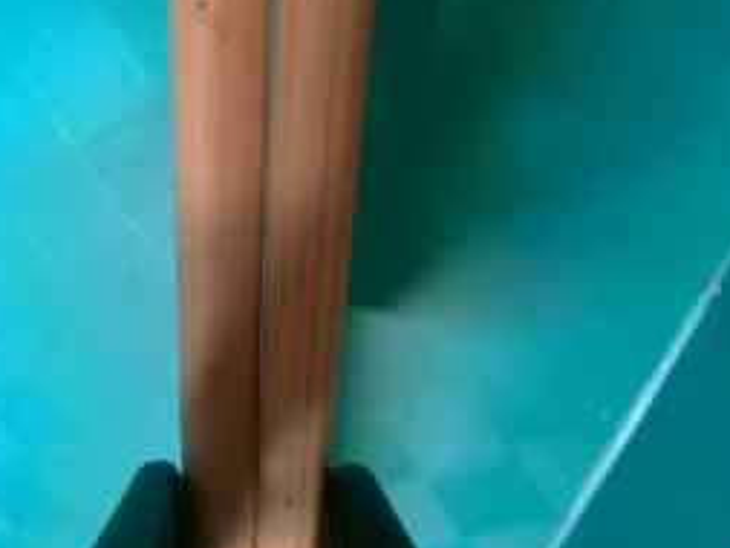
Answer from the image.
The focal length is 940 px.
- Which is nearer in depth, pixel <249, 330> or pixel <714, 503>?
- Pixel <249, 330>.
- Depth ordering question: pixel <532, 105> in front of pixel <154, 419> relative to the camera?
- Yes.
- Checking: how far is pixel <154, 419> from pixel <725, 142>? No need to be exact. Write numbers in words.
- Three inches.
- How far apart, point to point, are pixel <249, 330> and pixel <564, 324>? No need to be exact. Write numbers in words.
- Two inches.
